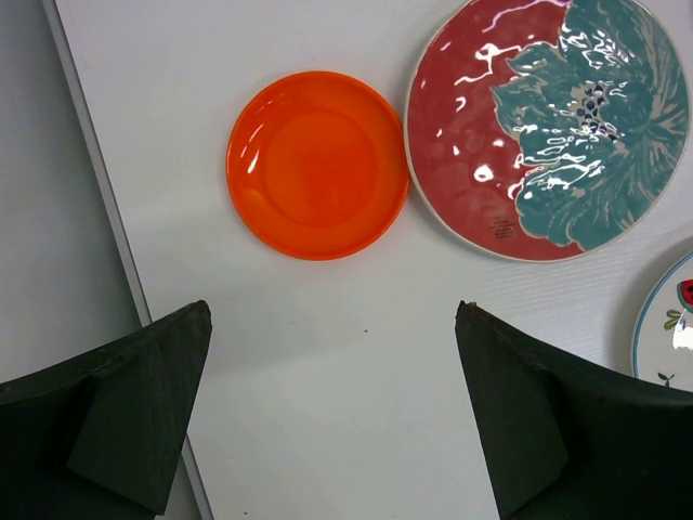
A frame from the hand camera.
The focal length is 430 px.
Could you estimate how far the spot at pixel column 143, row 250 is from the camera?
around 14.9 inches
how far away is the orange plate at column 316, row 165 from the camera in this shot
around 13.9 inches
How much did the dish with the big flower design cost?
Can't tell from a photo.
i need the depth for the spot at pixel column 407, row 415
around 15.0 inches
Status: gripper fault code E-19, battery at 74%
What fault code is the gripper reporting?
The gripper is reporting fault code E-19.
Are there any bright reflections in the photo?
Yes, light glares off the shiny dishes in several spots.
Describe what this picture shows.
Two dark gripper fingers reach over a white surface holding a plain orange plate, a larger red plate with a teal flower, and part of a white plate with a blue rim.
